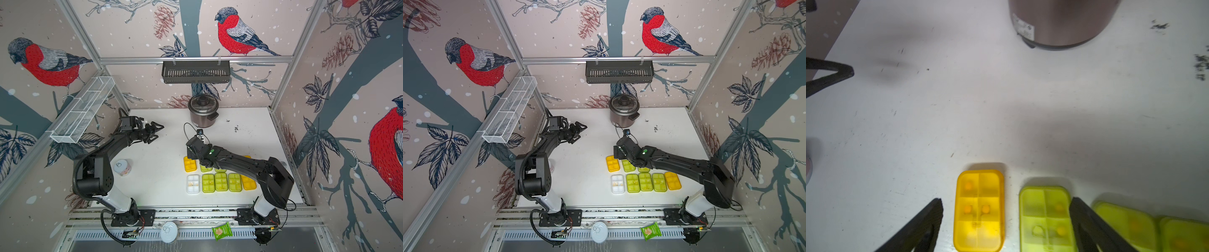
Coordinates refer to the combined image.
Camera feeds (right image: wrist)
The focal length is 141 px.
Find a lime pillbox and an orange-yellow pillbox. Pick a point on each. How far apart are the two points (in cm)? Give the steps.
Lime pillbox: pixel (1044, 218), depth ~ 18.3 cm
Orange-yellow pillbox: pixel (979, 211), depth ~ 19.8 cm
Offset in the image plane ~ 8.8 cm
Depth offset = 19.8 - 18.3 = 1.5 cm
Total distance = sqrt(offset in the image plane**2 + depth offset**2) = sqrt(8.8**2 + 1.5**2) = 8.9 cm
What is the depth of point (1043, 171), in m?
0.218
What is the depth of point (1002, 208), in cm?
20.3
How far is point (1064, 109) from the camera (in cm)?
24.1
